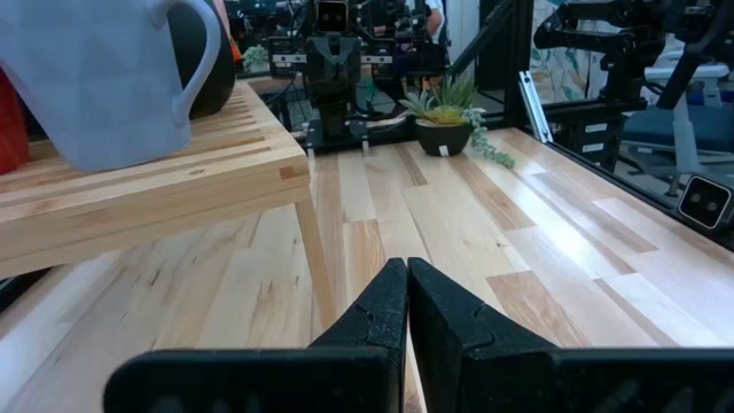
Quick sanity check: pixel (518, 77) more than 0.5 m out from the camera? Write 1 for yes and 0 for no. 1
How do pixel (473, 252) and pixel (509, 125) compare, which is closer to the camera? Pixel (473, 252).
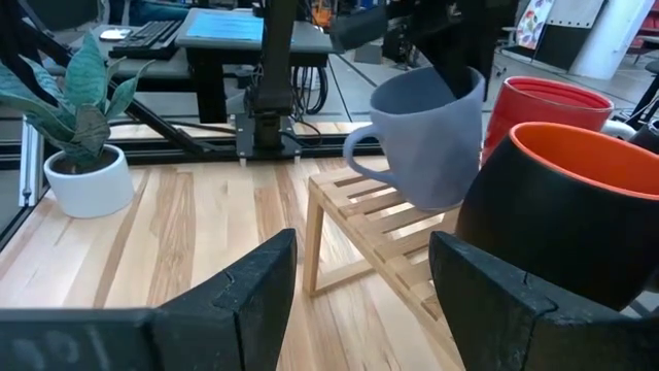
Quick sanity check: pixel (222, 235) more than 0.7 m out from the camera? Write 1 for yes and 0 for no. 0
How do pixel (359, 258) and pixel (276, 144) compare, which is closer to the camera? Pixel (359, 258).
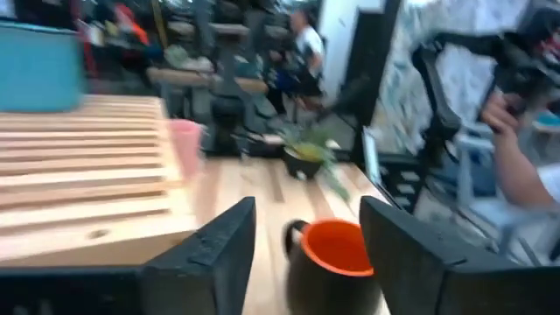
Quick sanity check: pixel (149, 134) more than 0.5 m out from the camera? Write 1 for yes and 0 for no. 0
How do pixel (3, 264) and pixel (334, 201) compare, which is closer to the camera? Pixel (3, 264).
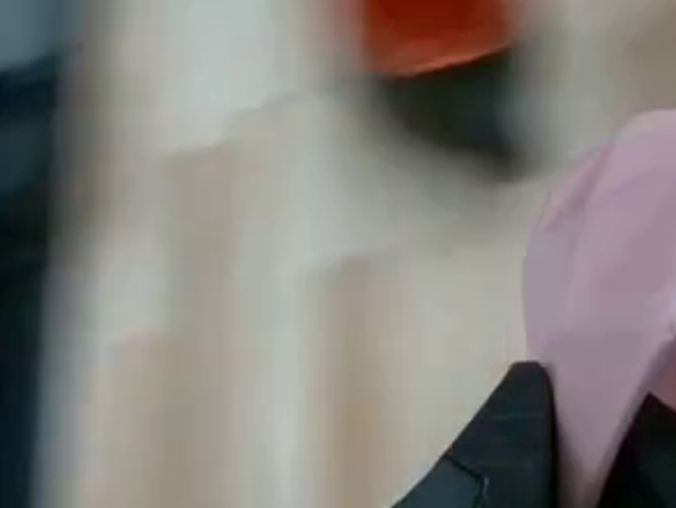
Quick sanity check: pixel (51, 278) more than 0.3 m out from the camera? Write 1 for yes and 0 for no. 1
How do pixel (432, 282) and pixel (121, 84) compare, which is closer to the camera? Pixel (432, 282).
